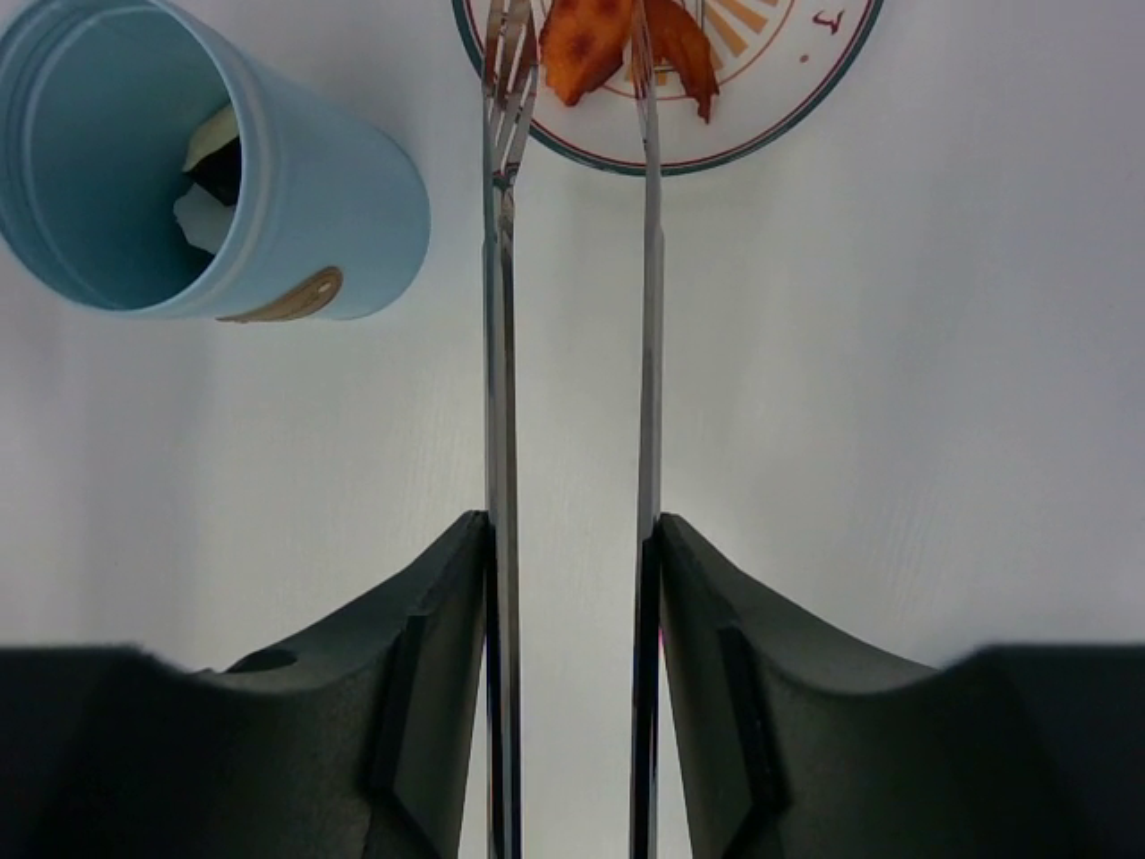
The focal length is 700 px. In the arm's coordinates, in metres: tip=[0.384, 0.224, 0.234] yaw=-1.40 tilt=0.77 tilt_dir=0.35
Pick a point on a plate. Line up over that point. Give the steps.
Plate: at (784, 52)
Going straight down, the gripper lands at: (653, 424)
Offset right in the image: about 0.062 m
Offset up in the image: about 0.175 m
Image right, in the arm's axes = (cos(yaw), sin(yaw)) = (cos(-1.40), sin(-1.40)) = (0.170, -0.985)
Image up, in the arm's axes = (-sin(yaw), cos(yaw)) = (0.985, 0.170)
Move = offset right * image right + offset up * image up = 0.062 * (0.170, -0.985) + 0.175 * (0.985, 0.170) = (0.183, -0.031) m
New position = tip + move = (0.384, 0.224) + (0.183, -0.031) = (0.567, 0.193) m
Distance to move = sqrt(0.183^2 + (-0.031)^2) = 0.186 m
Lined up already (within 0.02 m)? 0.186 >= 0.02, so no
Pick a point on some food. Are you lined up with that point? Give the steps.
Food: at (585, 34)
Going straight down, the gripper lands at: (653, 424)
Offset right in the image: about -0.028 m
Offset up in the image: about 0.182 m
Image right, in the arm's axes = (cos(yaw), sin(yaw)) = (cos(-1.40), sin(-1.40)) = (0.170, -0.985)
Image up, in the arm's axes = (-sin(yaw), cos(yaw)) = (0.985, 0.170)
Move = offset right * image right + offset up * image up = -0.028 * (0.170, -0.985) + 0.182 * (0.985, 0.170) = (0.175, 0.059) m
New position = tip + move = (0.384, 0.224) + (0.175, 0.059) = (0.559, 0.283) m
Distance to move = sqrt(0.175^2 + 0.059^2) = 0.185 m
Lined up (within 0.02 m)? 0.185 >= 0.02, so no
